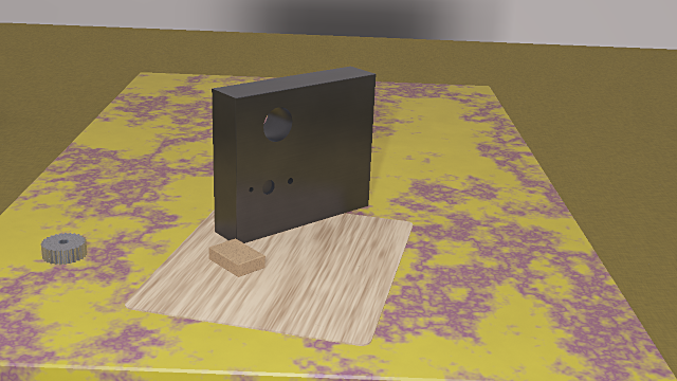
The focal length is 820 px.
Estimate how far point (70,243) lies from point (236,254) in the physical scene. about 17.4 cm
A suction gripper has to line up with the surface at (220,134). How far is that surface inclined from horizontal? about 90°
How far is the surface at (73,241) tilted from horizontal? about 0°
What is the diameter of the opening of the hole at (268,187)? about 1.7 cm
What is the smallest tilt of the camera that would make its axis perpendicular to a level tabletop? about 68°
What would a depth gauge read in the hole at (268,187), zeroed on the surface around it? about 0.5 cm
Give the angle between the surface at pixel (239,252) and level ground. about 0°
